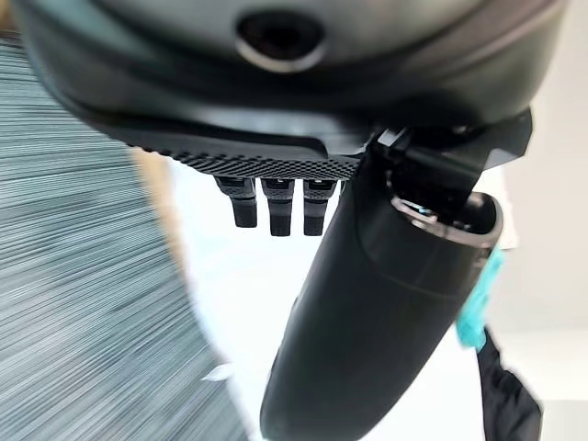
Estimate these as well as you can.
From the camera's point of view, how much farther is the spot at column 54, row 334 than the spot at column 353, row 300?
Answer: 17.8 in.
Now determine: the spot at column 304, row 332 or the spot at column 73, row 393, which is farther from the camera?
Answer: The spot at column 73, row 393.
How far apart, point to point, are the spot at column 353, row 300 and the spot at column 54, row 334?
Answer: 27.1 in.
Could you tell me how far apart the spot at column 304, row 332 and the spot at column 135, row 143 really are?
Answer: 2.4 in.
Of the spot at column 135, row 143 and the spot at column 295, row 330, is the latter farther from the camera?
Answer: Yes.
